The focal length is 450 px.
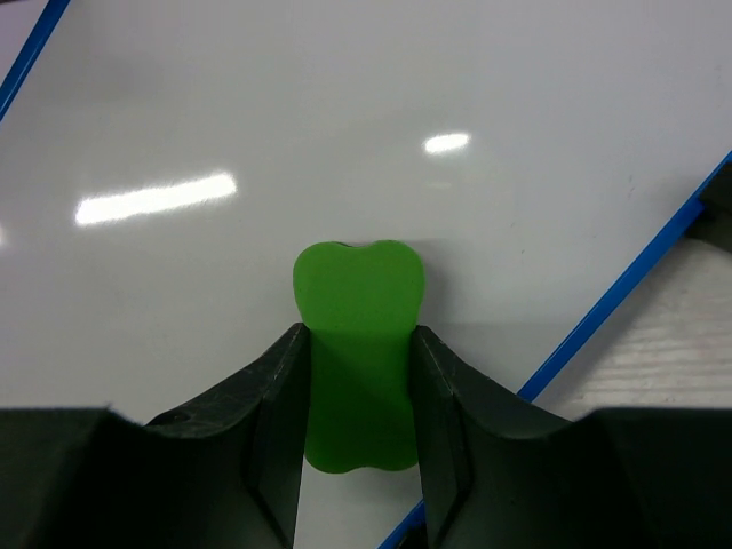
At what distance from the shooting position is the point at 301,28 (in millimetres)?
148

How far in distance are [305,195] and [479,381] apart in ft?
0.295

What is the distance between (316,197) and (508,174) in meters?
0.064

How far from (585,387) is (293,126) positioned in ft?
0.443

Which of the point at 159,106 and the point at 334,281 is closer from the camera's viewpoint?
the point at 334,281

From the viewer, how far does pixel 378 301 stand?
13.5 cm

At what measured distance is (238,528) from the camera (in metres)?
0.069

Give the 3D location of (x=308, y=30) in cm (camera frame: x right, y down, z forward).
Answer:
(-1.8, -8.0, 14.8)

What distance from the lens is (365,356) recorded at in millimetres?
136

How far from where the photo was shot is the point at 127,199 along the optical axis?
16.4 centimetres

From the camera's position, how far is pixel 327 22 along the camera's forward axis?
14.6 cm

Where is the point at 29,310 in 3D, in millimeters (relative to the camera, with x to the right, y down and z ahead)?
(-133, 15, 177)

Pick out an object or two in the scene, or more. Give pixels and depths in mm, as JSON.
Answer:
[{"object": "whiteboard", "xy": [343, 126], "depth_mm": 151}]

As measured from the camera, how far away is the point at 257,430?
0.246 feet

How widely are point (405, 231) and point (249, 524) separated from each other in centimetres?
10.3

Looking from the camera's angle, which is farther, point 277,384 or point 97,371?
point 97,371

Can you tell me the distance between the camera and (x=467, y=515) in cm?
6.8

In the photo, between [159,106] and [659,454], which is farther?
[159,106]
